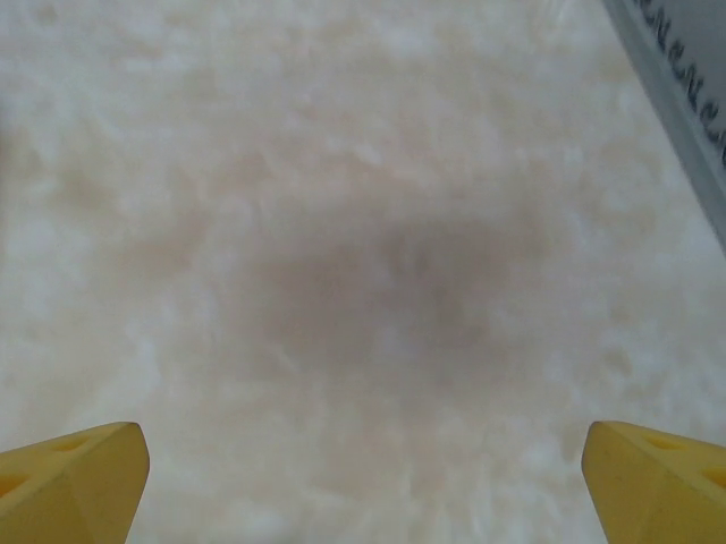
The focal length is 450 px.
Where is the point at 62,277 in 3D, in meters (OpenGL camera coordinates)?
(-0.148, 0.000, -0.217)

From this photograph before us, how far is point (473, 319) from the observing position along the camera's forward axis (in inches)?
8.60

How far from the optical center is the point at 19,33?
10.84 inches

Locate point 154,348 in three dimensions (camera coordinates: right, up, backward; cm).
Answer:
(-9.7, -3.3, -20.6)

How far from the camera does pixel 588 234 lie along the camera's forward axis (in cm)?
23.9

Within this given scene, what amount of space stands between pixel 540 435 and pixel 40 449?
187 mm

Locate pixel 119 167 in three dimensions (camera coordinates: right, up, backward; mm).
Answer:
(-133, 60, -242)

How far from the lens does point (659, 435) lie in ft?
0.273

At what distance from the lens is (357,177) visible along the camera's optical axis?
0.246 m

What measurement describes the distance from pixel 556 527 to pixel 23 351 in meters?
0.248

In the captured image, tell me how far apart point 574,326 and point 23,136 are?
0.314m

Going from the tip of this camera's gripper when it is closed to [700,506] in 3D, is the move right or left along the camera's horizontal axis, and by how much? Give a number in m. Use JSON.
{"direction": "right", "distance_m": 0.048}

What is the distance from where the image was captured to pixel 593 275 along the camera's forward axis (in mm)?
230

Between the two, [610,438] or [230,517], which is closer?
[610,438]

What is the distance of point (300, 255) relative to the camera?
8.95 inches

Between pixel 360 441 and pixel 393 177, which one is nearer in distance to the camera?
pixel 360 441

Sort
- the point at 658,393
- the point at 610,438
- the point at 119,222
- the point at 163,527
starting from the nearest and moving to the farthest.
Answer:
the point at 610,438, the point at 163,527, the point at 658,393, the point at 119,222

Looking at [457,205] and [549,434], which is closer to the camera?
[549,434]

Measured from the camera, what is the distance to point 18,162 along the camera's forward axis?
0.790 feet

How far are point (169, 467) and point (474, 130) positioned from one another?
0.771ft

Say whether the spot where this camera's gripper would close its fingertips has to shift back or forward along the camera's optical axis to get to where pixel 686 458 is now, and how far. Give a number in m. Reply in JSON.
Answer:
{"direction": "back", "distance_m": 0.020}

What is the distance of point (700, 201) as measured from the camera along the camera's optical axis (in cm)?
25.4

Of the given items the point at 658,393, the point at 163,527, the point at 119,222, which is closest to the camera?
the point at 163,527

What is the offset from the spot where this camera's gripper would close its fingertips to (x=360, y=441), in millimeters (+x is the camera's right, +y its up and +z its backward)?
(-2, -37, -102)

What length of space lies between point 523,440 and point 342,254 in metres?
0.122

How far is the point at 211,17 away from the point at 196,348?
8.63 inches

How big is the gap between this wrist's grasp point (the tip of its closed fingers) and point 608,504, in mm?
49
